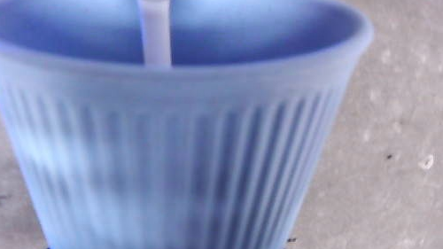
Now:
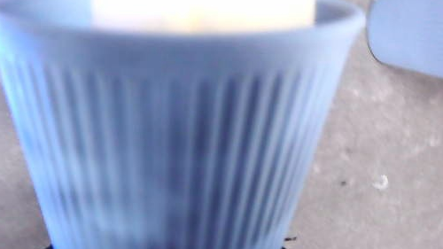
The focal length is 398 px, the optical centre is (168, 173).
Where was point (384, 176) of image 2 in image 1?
[431, 156]
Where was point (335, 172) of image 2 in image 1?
[384, 143]
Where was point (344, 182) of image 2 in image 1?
[390, 156]
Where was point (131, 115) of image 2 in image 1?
moved
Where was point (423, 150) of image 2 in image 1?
out of view
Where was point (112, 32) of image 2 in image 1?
moved
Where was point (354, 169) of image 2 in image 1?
[403, 143]
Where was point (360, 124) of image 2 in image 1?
[420, 95]
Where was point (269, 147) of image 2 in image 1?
moved
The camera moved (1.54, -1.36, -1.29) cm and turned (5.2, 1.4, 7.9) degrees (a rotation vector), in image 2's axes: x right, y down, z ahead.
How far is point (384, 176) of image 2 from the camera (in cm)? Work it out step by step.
Same point in image 1: (431, 156)
Lens distortion: small
Corrected for the turn = (431, 156) rotated by (-5.2, -1.4, -7.9) degrees = (414, 157)
Shift in x = 414 − 384 = 30 px
Pixels from centre = 414 − 168 = 246 px
Depth = (focal length × move right − pixels from centre × move ahead) / shift = (398 × 1.54 − 246 × (-1.29)) / 30 = (612.92 − (-317.34)) / 30 = 930.26 / 30 = 31.0 cm
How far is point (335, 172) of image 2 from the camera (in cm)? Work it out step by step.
Same point in image 1: (384, 143)
Lens distortion: small
Corrected for the turn = (384, 143) rotated by (-5.2, -1.4, -7.9) degrees = (367, 151)
Shift in x = 367 − 335 = 32 px
Pixels from centre = 367 − 168 = 199 px
Depth = (focal length × move right − pixels from centre × move ahead) / shift = (398 × 1.54 − 199 × (-1.29)) / 32 = (612.92 − (-256.71)) / 32 = 869.63 / 32 = 27.2 cm
